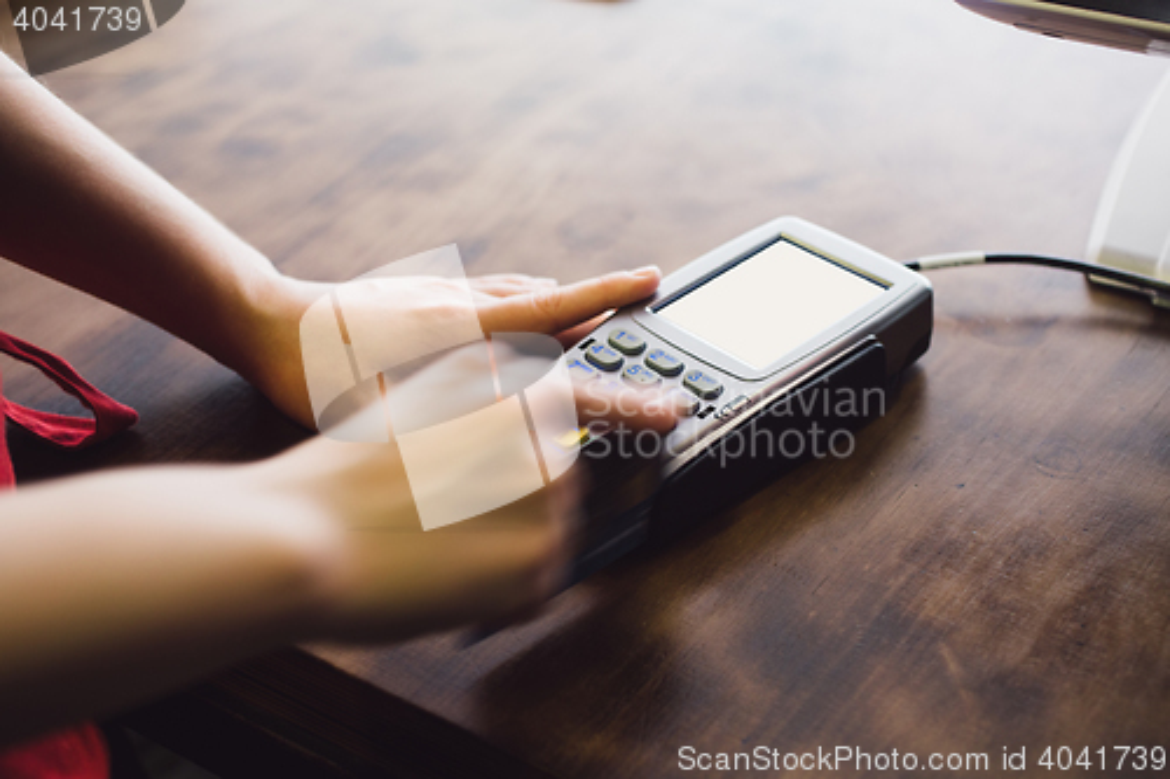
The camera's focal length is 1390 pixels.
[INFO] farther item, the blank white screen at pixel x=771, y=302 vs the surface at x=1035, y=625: the blank white screen at pixel x=771, y=302
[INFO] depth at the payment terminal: 0.494 meters
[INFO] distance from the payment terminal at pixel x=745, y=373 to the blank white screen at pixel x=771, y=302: 0.042 meters
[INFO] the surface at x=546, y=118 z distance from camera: 0.700 meters
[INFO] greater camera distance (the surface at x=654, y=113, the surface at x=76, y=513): the surface at x=654, y=113
